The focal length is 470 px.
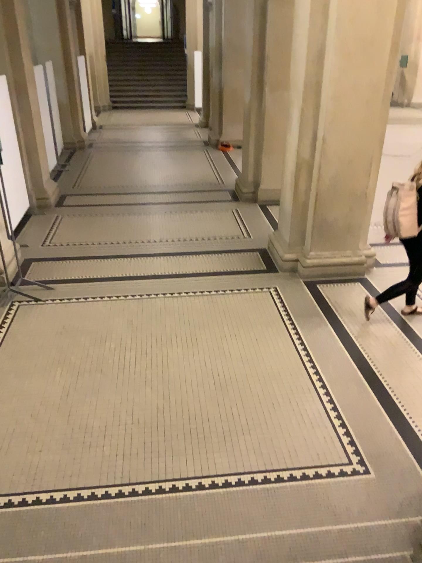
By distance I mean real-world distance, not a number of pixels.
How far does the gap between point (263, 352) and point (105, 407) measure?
4.54 ft

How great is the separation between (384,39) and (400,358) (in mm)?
2785

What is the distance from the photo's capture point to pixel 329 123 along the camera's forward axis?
4.59m

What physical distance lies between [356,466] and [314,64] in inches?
139

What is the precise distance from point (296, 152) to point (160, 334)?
2.31 metres

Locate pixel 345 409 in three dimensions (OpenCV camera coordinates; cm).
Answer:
(97, 96, 335)

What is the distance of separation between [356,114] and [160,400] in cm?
324

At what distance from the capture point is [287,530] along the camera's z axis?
2514mm

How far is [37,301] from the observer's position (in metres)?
4.63

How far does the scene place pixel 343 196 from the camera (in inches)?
194

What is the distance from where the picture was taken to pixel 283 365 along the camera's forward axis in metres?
3.81

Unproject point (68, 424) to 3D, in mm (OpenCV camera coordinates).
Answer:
(-979, 1027, 3221)

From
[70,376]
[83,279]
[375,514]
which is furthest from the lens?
[83,279]

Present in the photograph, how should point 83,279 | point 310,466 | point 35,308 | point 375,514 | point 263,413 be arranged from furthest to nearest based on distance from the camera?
point 83,279 > point 35,308 > point 263,413 > point 310,466 > point 375,514

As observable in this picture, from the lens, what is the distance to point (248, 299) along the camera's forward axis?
4762 mm

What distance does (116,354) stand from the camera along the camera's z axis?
156 inches

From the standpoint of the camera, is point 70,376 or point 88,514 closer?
point 88,514

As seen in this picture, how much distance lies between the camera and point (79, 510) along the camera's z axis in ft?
8.66

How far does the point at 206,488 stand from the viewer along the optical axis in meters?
2.78

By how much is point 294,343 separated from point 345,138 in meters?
2.11

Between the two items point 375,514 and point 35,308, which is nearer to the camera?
point 375,514

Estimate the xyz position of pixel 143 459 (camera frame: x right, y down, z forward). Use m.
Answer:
(-0.43, 1.16, 2.95)
